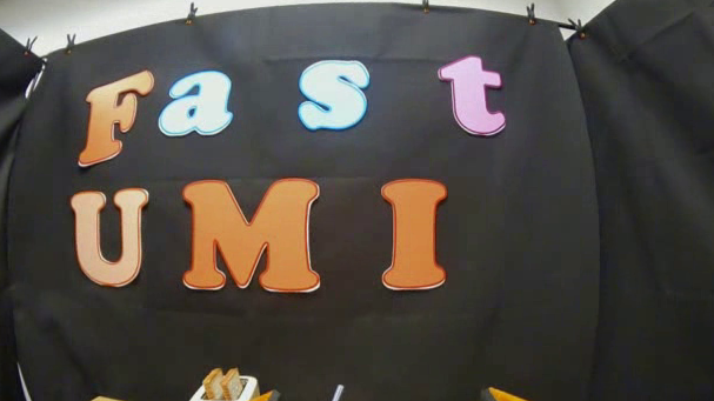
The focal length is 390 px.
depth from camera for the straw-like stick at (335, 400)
73.0 cm.
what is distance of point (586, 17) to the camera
112.3 cm.
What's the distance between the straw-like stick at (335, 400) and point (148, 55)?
132.0 cm.
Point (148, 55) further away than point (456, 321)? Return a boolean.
True
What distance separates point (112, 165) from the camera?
100.0 cm.
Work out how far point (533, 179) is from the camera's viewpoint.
97.2 cm.
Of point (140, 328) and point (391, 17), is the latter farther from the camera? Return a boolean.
True
